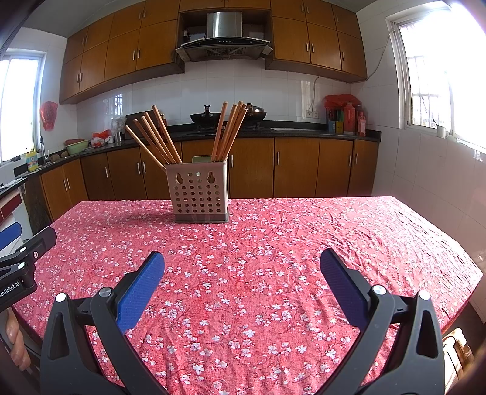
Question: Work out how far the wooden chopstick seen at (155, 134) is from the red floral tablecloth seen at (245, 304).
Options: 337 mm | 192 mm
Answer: 337 mm

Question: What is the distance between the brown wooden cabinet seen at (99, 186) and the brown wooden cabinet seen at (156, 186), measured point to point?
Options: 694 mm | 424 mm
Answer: 694 mm

